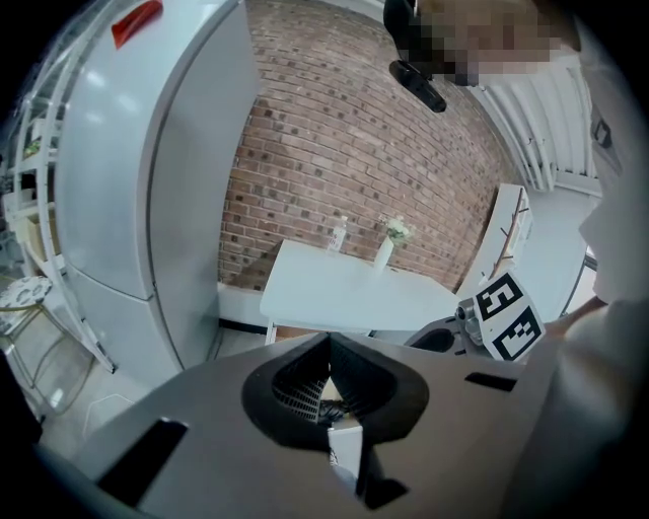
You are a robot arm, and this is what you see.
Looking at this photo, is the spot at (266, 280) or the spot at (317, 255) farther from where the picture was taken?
the spot at (266, 280)

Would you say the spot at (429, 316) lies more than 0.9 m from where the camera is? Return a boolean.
false

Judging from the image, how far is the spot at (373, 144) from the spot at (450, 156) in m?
0.668 m

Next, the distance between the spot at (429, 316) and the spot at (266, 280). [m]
0.884 m

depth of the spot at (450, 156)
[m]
0.818 m

